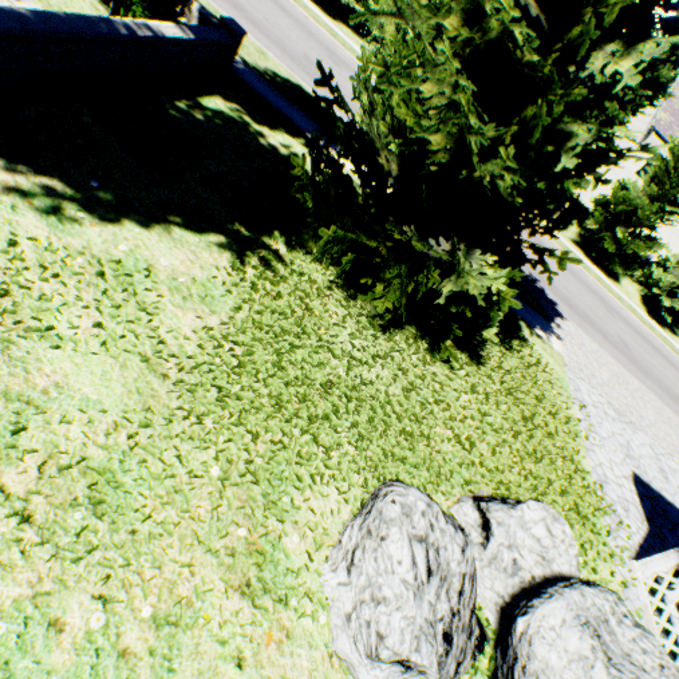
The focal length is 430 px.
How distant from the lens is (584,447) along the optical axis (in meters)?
8.69

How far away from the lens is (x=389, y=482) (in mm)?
4352

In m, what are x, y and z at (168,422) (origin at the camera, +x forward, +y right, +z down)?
(3.96, -1.54, 0.76)

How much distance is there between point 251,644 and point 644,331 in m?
25.3

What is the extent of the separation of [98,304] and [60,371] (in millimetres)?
851

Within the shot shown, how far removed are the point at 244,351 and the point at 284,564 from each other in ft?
7.55

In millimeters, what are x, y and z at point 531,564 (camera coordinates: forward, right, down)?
(4775, 2239, 2629)

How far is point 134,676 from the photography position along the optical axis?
109 inches

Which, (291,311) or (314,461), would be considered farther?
(291,311)

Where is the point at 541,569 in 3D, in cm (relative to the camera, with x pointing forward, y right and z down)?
(477, 237, 270)

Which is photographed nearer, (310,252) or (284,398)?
(284,398)

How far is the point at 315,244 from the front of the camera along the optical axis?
7.25 m

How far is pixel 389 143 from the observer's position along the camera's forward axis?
20.3 ft

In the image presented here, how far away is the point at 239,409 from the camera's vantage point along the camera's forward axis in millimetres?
4434

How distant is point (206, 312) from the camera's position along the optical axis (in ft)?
16.7

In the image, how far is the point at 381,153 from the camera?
6.02m

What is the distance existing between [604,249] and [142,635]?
2892 cm

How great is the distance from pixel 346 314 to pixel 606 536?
19.3 feet

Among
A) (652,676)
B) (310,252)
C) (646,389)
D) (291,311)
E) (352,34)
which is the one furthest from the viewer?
(352,34)

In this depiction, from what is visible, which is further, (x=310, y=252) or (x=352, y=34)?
(x=352, y=34)

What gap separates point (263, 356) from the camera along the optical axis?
5.08 m

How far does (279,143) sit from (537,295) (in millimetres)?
9364

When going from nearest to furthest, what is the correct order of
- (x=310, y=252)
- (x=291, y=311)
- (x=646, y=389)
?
1. (x=291, y=311)
2. (x=310, y=252)
3. (x=646, y=389)
